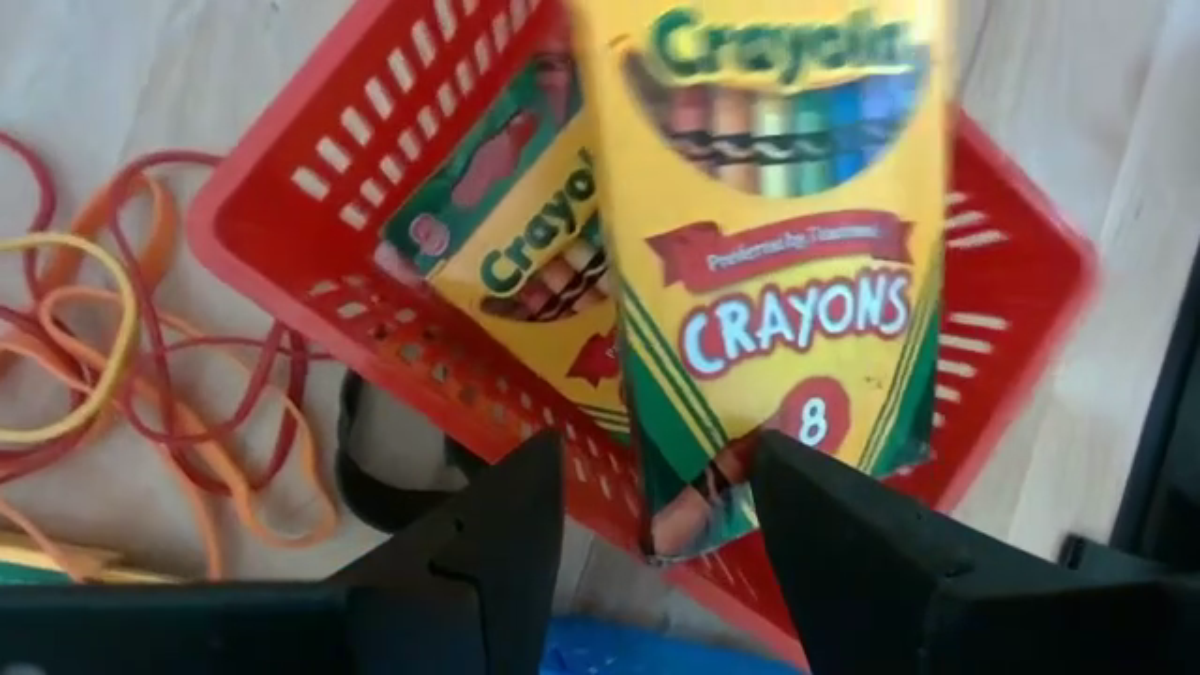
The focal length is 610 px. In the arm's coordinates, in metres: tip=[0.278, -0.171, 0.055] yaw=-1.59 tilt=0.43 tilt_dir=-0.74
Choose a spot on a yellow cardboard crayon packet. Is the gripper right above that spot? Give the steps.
Yellow cardboard crayon packet: at (698, 64)
Going straight down, the gripper lands at: (661, 449)
Gap right in the image ≈ -0.002 m
Gap up in the image ≈ 0.060 m
Image right, in the arm's axes = (cos(yaw), sin(yaw)) = (cos(-1.59), sin(-1.59)) = (-0.019, -1.000)
Image up, in the arm's axes = (-sin(yaw), cos(yaw)) = (1.000, -0.019)
Move = gap right * image right + gap up * image up = -0.002 * (-0.019, -1.000) + 0.060 * (1.000, -0.019) = (0.060, 0.001) m
Target = tip + move = (0.278, -0.171) + (0.060, 0.001) = (0.338, -0.170) m
Length of the move = sqrt(0.060^2 + 0.001^2) = 0.060 m
Lined up (within 0.02 m)? 0.060 >= 0.02, so no
